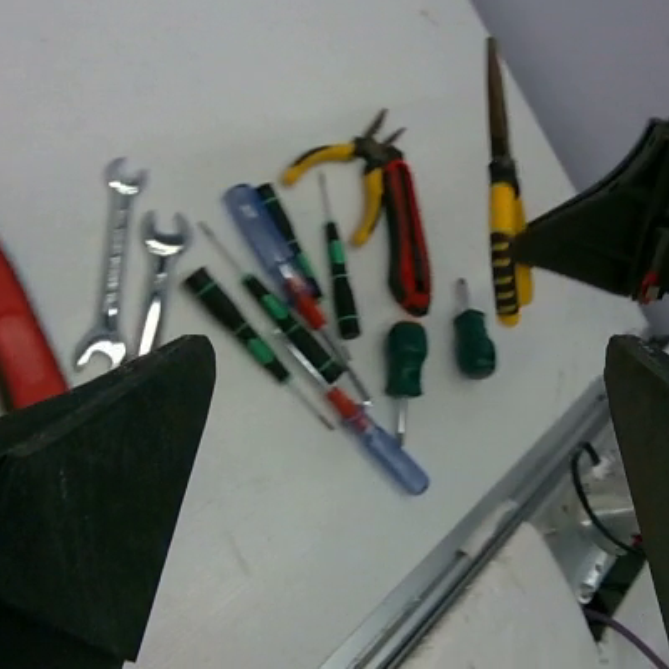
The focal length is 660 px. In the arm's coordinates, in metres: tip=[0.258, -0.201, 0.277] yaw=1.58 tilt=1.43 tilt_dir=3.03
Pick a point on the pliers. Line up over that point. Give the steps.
Pliers: pixel (385, 176)
Where the gripper would land: (74, 508)
Error right in the picture ≈ 0.182 m
Error up in the picture ≈ 0.298 m
Picture right, in the arm's axes = (cos(yaw), sin(yaw)) = (cos(1.58), sin(1.58)) = (-0.009, 1.000)
Picture up, in the arm's axes = (-sin(yaw), cos(yaw)) = (-1.000, -0.009)
Move = error right · picture right + error up · picture up = 0.182 · (-0.009, 1.000) + 0.298 · (-1.000, -0.009) = (-0.300, 0.179) m
Target = tip + move = (0.258, -0.201) + (-0.300, 0.179) = (-0.042, -0.022) m
Distance to move = √((-0.300)² + 0.179²) = 0.349 m
Lined up before moving (within 0.02 m)? 0.349 ≥ 0.02, so no
